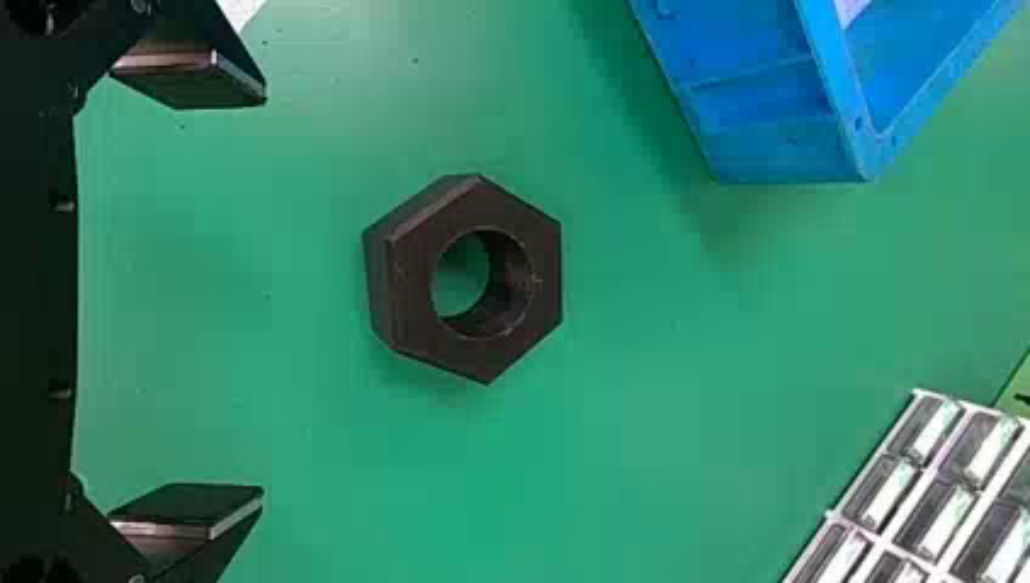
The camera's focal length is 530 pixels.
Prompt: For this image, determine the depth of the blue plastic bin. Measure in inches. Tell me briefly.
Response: It's 10.9 in away.

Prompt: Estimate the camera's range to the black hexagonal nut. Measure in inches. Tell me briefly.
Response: About 10.1 in.

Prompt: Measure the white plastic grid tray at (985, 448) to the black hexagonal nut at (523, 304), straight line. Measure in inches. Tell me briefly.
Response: That's roughly 18.2 in.

